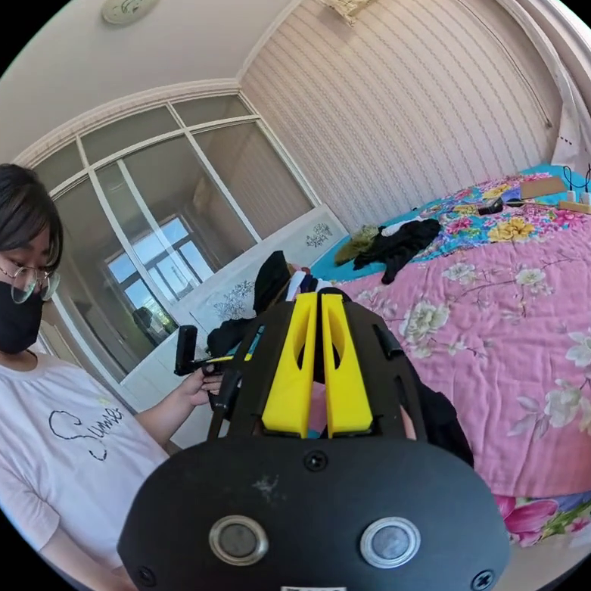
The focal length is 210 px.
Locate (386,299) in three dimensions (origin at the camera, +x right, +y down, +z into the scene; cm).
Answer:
(38.4, 1.6, 84.3)

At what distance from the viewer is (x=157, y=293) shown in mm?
1388

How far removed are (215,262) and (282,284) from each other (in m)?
0.968

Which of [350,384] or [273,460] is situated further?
[350,384]

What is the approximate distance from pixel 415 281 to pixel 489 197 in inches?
37.81

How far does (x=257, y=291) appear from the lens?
3.754 ft

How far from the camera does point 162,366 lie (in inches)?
54.93

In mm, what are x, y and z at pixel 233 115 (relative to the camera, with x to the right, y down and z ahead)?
(-768, -2063, 1879)

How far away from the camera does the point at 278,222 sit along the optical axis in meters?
2.143

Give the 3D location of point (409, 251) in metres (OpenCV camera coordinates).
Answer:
(0.603, -0.236, 1.012)

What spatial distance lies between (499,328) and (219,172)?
92.09 inches

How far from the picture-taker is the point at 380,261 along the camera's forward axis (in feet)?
3.958

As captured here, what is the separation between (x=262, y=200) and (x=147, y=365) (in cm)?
184.4

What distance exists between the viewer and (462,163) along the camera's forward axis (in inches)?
46.74

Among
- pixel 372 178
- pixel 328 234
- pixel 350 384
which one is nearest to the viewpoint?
pixel 350 384

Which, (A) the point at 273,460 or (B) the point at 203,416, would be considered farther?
(B) the point at 203,416

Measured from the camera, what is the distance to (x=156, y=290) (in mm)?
1389

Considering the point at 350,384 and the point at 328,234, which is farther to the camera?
the point at 328,234

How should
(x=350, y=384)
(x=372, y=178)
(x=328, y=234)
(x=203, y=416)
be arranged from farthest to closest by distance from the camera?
(x=328, y=234) → (x=372, y=178) → (x=203, y=416) → (x=350, y=384)

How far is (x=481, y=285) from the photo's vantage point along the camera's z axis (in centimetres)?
50.9

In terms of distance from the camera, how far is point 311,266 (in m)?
2.002

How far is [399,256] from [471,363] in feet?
2.687
